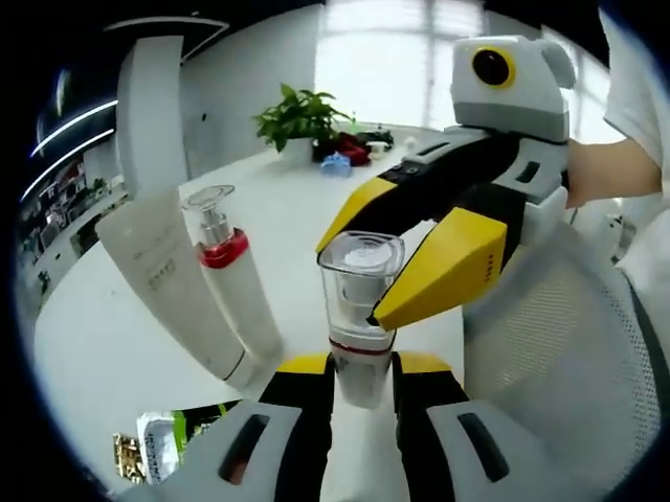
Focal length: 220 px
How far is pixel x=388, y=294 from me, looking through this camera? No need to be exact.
6cm.
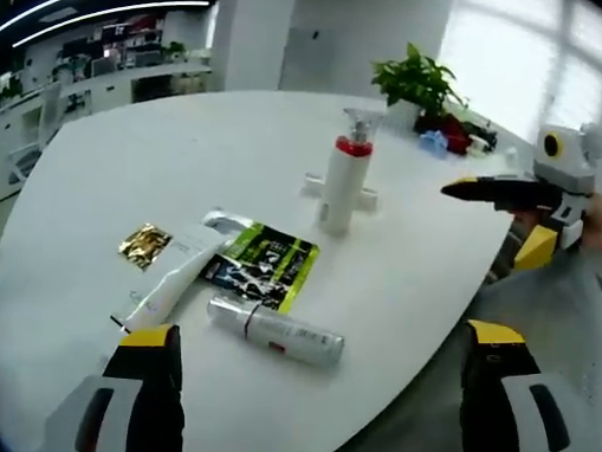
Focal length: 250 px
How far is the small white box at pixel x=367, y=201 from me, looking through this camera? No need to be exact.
40cm.
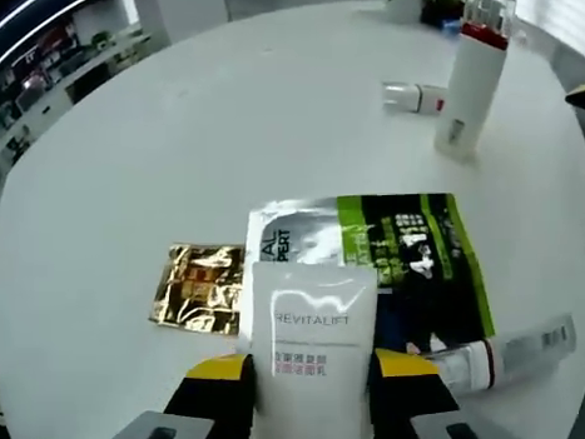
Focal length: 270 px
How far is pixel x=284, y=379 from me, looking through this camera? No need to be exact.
9cm.
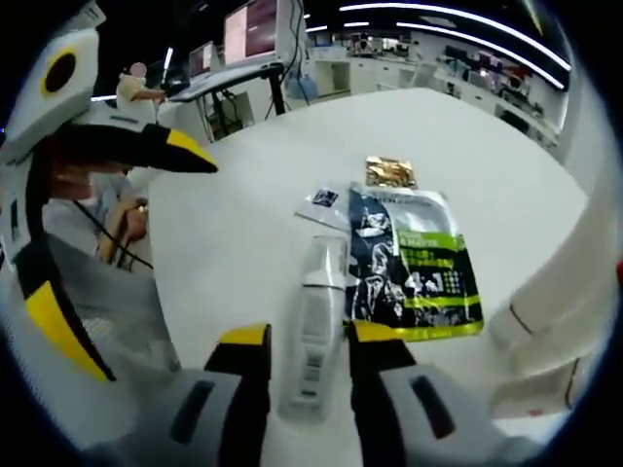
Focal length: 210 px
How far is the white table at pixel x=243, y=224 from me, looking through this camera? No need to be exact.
20cm.
